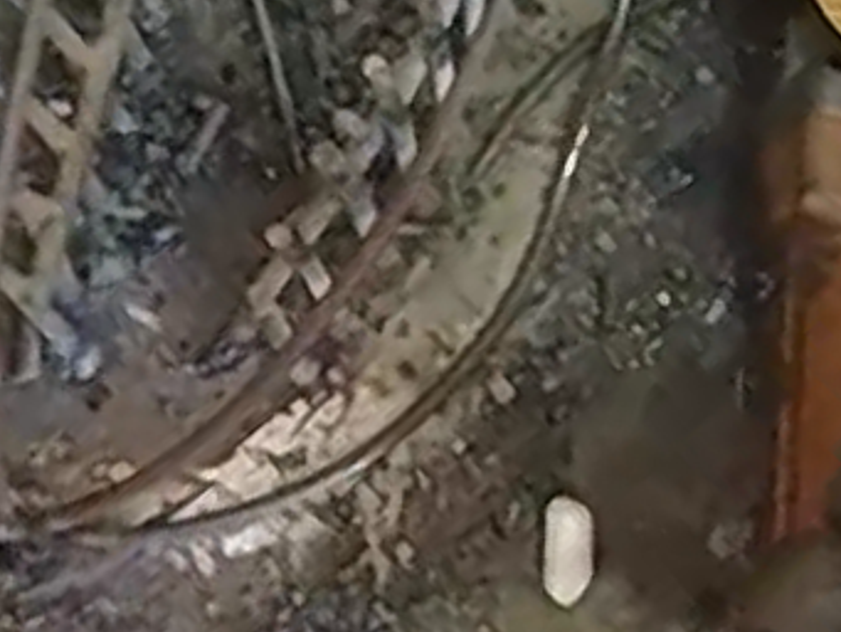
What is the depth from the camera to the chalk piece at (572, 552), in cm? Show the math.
Edge pixels: (567, 495), (567, 609)
Real span across the view ≈ 2.8 cm
Span in the image = 609 - 495 = 114 px
Focal length ≈ 1510 px
Depth = focal length * real span / span in the image = 1510 * 2.8 / 114 = 37.1 cm
